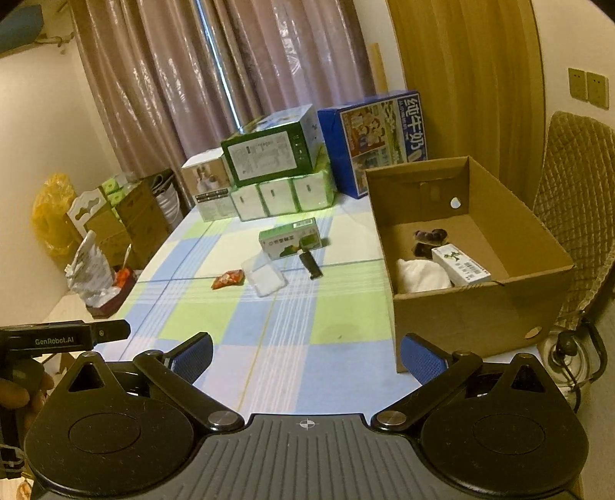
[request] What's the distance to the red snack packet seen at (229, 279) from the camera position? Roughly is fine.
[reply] 56 centimetres
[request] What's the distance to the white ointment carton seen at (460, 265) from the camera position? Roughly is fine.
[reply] 38 centimetres
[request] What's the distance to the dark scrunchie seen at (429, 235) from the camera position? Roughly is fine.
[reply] 45 centimetres
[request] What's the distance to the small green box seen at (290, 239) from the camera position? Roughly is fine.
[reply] 56 centimetres
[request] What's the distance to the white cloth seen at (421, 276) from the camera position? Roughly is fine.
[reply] 38 centimetres
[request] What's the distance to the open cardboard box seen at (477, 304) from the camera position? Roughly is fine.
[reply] 24 centimetres
